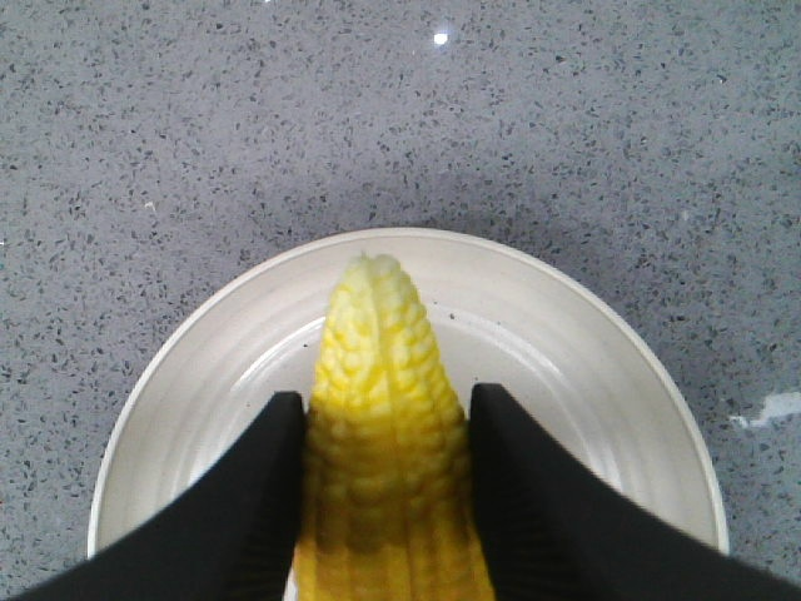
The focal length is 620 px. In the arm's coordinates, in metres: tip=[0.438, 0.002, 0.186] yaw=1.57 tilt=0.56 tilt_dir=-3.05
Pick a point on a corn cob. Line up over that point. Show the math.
Corn cob: at (388, 531)
Where the gripper would land: (388, 430)
Error right in the image ≈ 0.001 m
Error up in the image ≈ -0.015 m
Image right, in the arm's axes = (cos(yaw), sin(yaw)) = (cos(1.57), sin(1.57)) = (0.001, 1.000)
Image up, in the arm's axes = (-sin(yaw), cos(yaw)) = (-1.000, 0.001)
Move = error right × image right + error up × image up = 0.001 × (0.001, 1.000) + (-0.015) × (-1.000, 0.001) = (0.015, 0.001) m
Target = tip + move = (0.438, 0.002) + (0.015, 0.001) = (0.453, 0.003) m
Length of the move = √(0.015² + 0.001²) = 0.015 m
Lined up to begin with (within 0.02 m)? 0.015 < 0.02, so yes
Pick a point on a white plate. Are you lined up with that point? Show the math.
White plate: at (516, 324)
Where the gripper would land: (388, 430)
Error right in the image ≈ 0.042 m
Error up in the image ≈ 0.031 m
Image right, in the arm's axes = (cos(yaw), sin(yaw)) = (cos(1.57), sin(1.57)) = (0.001, 1.000)
Image up, in the arm's axes = (-sin(yaw), cos(yaw)) = (-1.000, 0.001)
Move = error right × image right + error up × image up = 0.042 × (0.001, 1.000) + 0.031 × (-1.000, 0.001) = (-0.031, 0.042) m
Target = tip + move = (0.438, 0.002) + (-0.031, 0.042) = (0.407, 0.044) m
Length of the move = √((-0.031)² + 0.042²) = 0.052 m
Lined up (within 0.02 m)? 0.052 ≥ 0.02, so no
